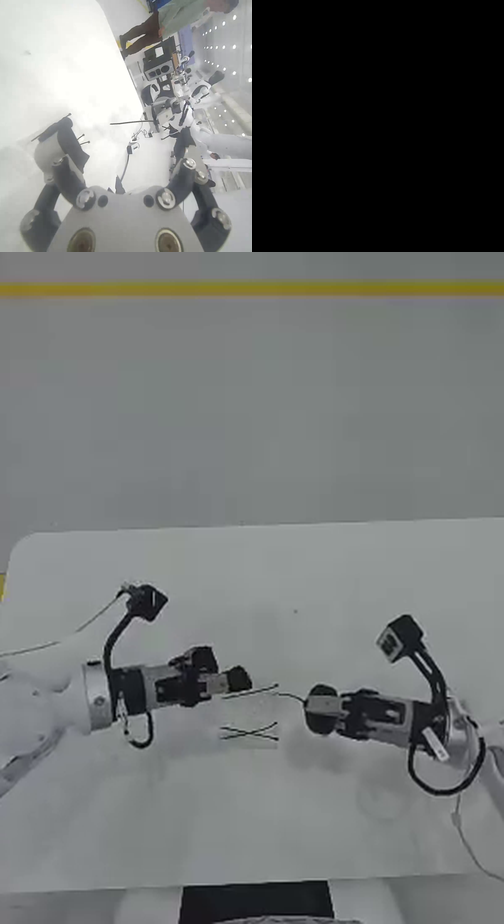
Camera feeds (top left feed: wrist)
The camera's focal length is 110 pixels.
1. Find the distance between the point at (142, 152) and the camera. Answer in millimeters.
2264 mm
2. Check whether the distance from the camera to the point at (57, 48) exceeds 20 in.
No
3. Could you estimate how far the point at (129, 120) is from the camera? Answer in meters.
0.564 m
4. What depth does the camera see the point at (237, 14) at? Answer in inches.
150.3 in
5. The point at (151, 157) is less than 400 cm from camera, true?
Yes
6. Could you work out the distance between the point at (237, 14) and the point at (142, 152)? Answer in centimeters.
626.8 cm
